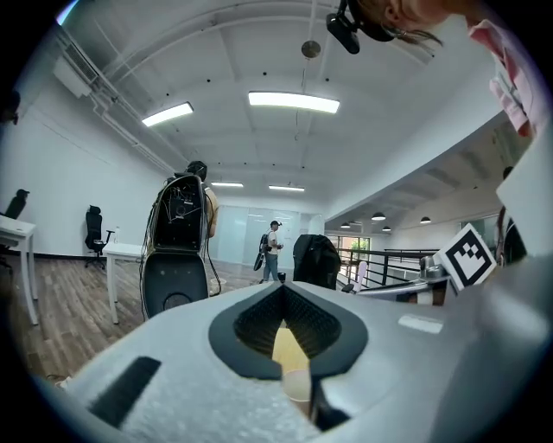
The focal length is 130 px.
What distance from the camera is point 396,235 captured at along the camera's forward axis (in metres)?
5.98

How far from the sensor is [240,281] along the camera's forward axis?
2.82m

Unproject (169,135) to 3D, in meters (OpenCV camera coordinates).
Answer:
(-3.076, -2.404, 2.688)

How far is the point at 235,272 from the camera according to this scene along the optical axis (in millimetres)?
3497

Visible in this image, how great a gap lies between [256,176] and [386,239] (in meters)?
7.86

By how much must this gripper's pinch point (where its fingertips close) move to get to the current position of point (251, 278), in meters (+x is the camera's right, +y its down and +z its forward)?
(-0.678, 1.461, 3.059)

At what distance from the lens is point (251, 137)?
3070mm

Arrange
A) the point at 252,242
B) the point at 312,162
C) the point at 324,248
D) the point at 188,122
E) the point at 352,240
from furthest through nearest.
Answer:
the point at 352,240 → the point at 252,242 → the point at 312,162 → the point at 188,122 → the point at 324,248

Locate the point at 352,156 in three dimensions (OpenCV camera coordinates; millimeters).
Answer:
(2185, -1870, 3315)

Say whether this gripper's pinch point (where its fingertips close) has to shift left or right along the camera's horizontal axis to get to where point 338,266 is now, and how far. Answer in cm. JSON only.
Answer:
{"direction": "right", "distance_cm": 53.3}

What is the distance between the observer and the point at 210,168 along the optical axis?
177.97 inches

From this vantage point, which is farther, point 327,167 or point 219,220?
point 219,220

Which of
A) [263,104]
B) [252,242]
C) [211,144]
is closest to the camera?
[263,104]

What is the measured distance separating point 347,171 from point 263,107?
2918 millimetres

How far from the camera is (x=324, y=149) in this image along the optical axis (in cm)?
328.8

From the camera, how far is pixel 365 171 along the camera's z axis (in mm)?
2643

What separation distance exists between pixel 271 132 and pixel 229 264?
431.8 centimetres

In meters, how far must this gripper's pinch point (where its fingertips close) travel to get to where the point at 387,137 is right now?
3.16

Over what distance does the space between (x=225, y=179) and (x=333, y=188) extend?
4.40 metres

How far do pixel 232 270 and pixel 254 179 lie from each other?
3.56 m

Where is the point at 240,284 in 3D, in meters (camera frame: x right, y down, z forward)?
(-0.821, 1.429, 2.653)

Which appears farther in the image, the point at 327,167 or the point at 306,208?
the point at 306,208

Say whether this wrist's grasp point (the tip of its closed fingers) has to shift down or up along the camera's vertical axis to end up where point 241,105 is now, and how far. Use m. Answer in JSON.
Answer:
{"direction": "up", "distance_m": 2.413}

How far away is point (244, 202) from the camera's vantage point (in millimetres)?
5210

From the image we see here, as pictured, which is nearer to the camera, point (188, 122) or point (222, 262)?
point (188, 122)

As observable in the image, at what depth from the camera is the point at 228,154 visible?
12.349ft

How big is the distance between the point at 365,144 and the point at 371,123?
0.53 m
